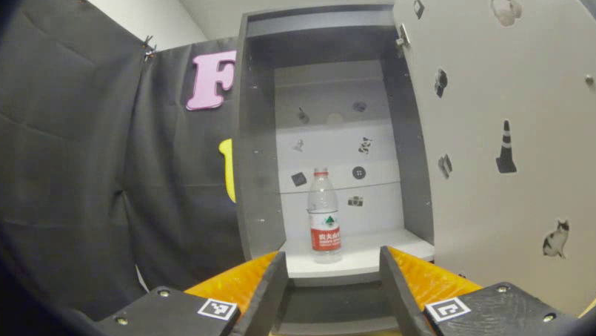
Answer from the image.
### grey cabinet visible? Answer yes or no.
yes

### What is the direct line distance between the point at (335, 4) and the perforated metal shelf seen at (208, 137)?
no perforated metal shelf visible

### Okay, the point at (457, 208) versus the point at (206, 85): which one's closer to the camera?
the point at (457, 208)

